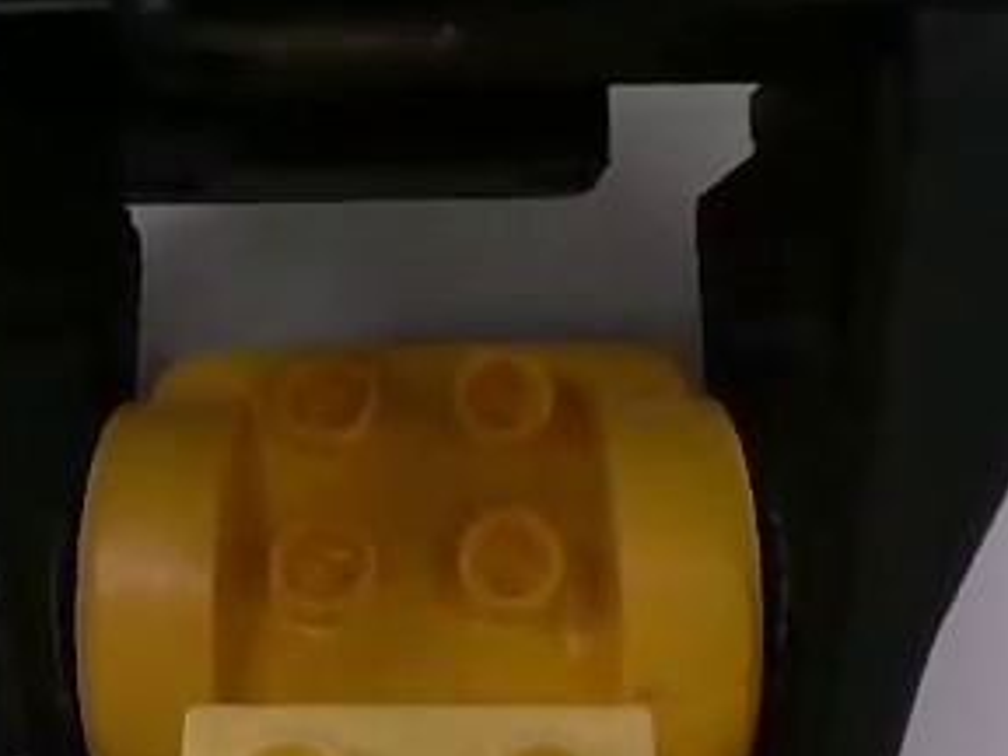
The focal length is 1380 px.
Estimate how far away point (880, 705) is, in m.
0.10
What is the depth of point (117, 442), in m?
0.11
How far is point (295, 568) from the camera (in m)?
0.11
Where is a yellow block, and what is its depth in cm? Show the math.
Pixel: (442, 519)
Endpoints: (81, 568), (753, 561)
Size in pixels = sqrt((753 - 81)^2 + (568 - 561)^2) = 672 px
Real size ≈ 5.0 cm
Distance = focal length * real size / size in pixels = 1380 * 5.0 / 672 = 10.3 cm
